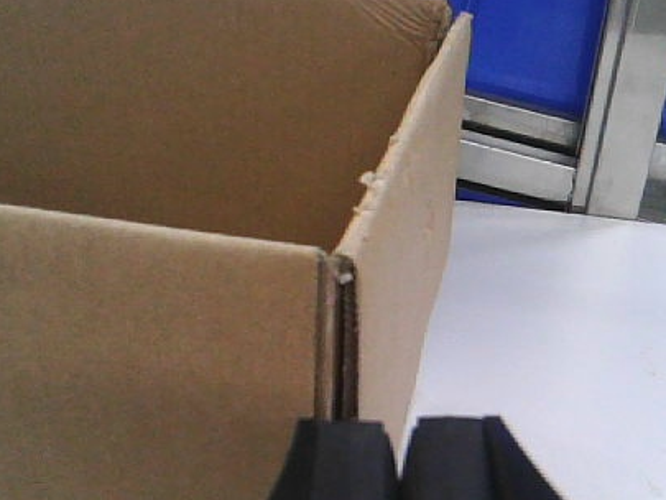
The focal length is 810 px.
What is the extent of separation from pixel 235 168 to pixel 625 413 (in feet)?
0.987

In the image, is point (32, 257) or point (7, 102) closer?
point (32, 257)

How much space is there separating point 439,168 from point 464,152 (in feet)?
1.366

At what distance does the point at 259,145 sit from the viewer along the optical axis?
0.466 m

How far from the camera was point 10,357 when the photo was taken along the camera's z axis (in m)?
0.214

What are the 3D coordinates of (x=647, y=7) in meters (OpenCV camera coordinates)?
(0.268, -0.208, 0.682)

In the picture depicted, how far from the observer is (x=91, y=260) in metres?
0.198

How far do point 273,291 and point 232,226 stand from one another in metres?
0.307

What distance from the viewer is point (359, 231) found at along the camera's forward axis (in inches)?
7.92

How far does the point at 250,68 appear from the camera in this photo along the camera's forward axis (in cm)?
44.5

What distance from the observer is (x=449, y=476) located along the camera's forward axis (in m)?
0.094

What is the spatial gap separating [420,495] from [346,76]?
36.4 centimetres

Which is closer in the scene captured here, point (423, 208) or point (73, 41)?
point (423, 208)

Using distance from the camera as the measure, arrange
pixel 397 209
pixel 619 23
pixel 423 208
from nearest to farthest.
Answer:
pixel 397 209, pixel 423 208, pixel 619 23

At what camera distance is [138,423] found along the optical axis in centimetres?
21.6

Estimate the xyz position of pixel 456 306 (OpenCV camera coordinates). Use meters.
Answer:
(0.096, 0.044, 0.628)

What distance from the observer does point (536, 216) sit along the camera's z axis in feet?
2.500

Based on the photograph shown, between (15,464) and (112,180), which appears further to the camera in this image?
(112,180)

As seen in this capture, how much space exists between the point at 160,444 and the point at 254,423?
0.028 m

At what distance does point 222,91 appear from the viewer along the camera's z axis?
17.90 inches

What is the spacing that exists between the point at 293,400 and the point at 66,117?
1.098ft

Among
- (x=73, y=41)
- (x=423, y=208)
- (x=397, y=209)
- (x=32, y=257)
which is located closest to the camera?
(x=32, y=257)

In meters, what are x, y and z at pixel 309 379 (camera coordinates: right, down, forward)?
(-0.006, 0.032, 0.200)
